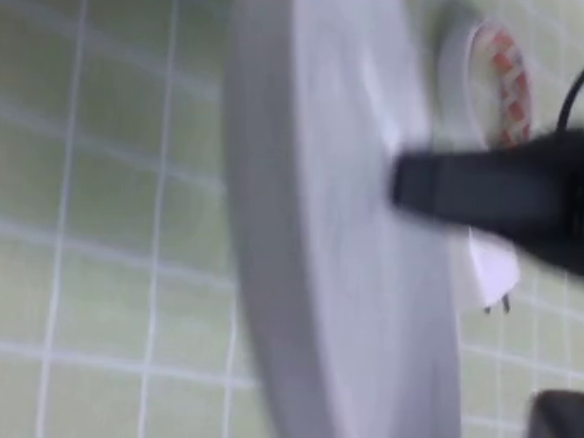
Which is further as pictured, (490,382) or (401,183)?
(490,382)

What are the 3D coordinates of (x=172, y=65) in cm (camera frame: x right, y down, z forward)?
(-5.2, -6.7, 44.6)

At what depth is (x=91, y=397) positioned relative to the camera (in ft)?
1.331

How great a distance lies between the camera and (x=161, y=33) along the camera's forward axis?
1.443ft

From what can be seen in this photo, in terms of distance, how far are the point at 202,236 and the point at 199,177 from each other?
2.7 cm

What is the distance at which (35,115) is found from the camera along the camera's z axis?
0.384m

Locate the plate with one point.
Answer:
[336, 250]

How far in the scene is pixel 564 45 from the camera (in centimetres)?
81.3

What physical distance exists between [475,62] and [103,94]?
32.9 cm

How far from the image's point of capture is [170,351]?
44.2 cm

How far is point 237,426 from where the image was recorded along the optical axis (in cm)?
46.7

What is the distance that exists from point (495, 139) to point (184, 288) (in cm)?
29.9

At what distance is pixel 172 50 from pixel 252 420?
0.172 m

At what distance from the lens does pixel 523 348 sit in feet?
2.228

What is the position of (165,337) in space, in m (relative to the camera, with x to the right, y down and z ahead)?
(-0.054, 0.051, 0.441)

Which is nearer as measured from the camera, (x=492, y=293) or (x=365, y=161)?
(x=365, y=161)

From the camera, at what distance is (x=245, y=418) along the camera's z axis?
47.3 cm

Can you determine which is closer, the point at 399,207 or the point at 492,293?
the point at 399,207
